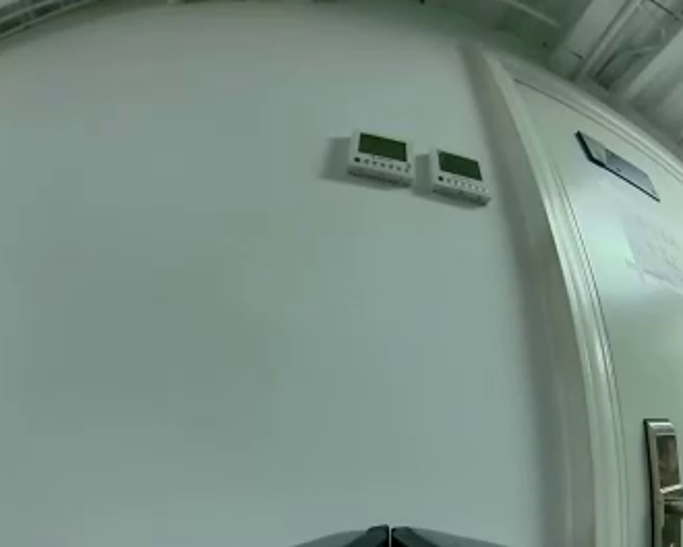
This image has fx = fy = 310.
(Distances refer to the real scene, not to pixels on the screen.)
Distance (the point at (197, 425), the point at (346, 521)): 15.0 cm
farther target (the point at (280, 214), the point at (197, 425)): The point at (280, 214)
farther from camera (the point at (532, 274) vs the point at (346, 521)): The point at (532, 274)
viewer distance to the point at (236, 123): 45.1 cm
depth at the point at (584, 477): 21.5 cm
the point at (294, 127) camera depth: 45.9 cm
